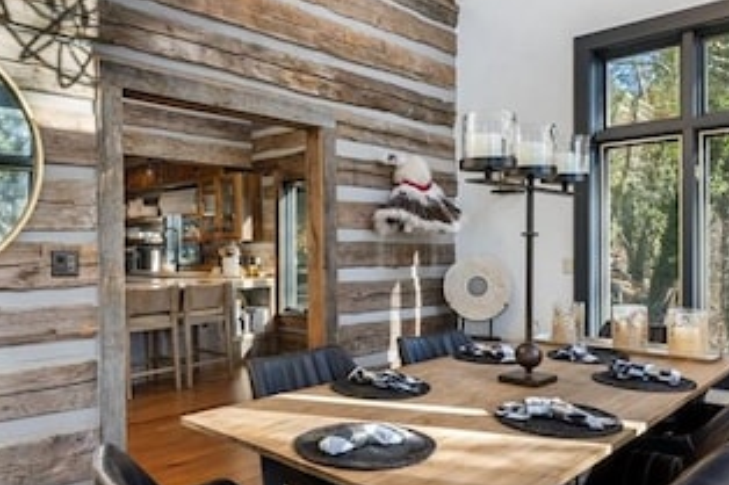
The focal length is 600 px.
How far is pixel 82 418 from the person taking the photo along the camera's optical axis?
2811mm

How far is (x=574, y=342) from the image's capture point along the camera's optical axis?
305 cm

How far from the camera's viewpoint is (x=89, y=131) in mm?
2835

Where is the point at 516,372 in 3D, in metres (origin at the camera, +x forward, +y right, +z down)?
(2.41, 0.60, 0.52)

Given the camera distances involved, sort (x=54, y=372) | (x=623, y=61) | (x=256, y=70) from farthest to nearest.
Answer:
(x=623, y=61) > (x=256, y=70) > (x=54, y=372)

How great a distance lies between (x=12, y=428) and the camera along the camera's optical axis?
2602 millimetres

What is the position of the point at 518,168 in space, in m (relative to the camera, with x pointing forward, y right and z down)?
(2.19, 0.55, -0.27)

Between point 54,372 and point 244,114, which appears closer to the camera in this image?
point 54,372

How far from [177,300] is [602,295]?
372 cm

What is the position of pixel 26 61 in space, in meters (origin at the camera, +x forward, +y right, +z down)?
(2.64, -1.50, -0.80)

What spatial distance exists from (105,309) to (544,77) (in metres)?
3.48

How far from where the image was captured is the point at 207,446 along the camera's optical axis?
13.0 feet

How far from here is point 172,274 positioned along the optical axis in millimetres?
7124

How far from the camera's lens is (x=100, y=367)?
2863 mm

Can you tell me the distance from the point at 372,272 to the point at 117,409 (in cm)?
207

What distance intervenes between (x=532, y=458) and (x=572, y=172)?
1291mm

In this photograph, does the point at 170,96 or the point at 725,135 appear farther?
the point at 725,135

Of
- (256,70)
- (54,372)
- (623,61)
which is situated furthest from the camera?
(623,61)

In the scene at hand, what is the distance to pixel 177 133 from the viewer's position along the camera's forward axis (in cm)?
658

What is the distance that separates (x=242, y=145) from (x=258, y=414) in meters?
5.56

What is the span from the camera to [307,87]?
389 centimetres

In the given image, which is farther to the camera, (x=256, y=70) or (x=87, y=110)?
(x=256, y=70)

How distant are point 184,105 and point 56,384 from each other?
5.22ft
